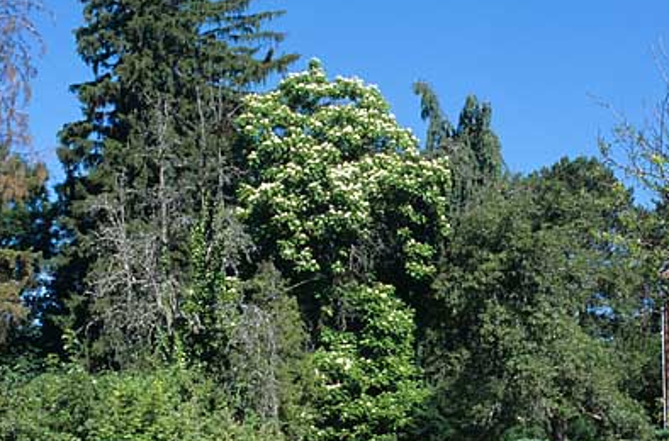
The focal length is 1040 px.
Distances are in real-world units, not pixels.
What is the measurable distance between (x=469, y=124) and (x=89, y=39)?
36.6ft

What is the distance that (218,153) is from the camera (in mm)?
26495

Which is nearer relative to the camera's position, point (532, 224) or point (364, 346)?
point (532, 224)

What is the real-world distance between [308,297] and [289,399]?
5.80 m

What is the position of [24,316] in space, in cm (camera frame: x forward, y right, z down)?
(2598, -769, 239)

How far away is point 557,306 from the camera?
19289 mm

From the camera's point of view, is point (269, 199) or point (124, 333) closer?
point (124, 333)

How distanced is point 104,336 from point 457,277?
7.60 meters

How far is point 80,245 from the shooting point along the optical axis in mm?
25591

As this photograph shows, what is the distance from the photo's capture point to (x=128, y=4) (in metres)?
27.4

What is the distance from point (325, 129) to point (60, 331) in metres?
8.55

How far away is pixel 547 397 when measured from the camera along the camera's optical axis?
59.8 feet

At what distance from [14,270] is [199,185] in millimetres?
5819

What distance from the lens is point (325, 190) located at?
2618 centimetres

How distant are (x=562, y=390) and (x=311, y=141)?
415 inches

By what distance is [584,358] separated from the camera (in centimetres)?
1855

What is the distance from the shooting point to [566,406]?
1829 cm

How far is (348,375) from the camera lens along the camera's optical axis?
25.0 meters

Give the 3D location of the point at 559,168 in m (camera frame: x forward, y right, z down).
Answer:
(29.31, 6.37, -1.46)

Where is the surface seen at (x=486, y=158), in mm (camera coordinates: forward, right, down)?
(30576, 4482, -1821)

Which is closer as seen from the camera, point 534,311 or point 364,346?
point 534,311
